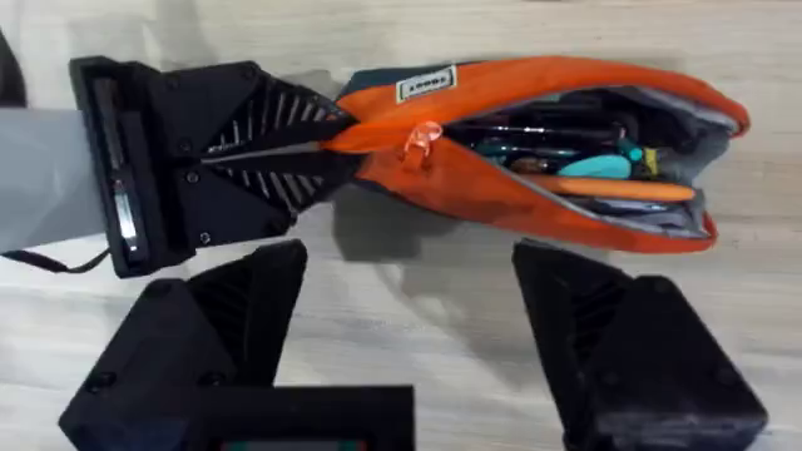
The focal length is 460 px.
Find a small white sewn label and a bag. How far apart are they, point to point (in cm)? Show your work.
Small white sewn label: at (432, 82), depth ~ 26.7 cm
Bag: at (674, 125), depth ~ 25.8 cm
Offset in the image plane ~ 13.9 cm
Depth offset = 26.7 - 25.8 = 0.9 cm
Total distance = sqrt(offset in the image plane**2 + depth offset**2) = sqrt(13.9**2 + 0.9**2) = 13.9 cm
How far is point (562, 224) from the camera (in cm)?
23.7
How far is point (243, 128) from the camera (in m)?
0.228
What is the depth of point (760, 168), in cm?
29.1
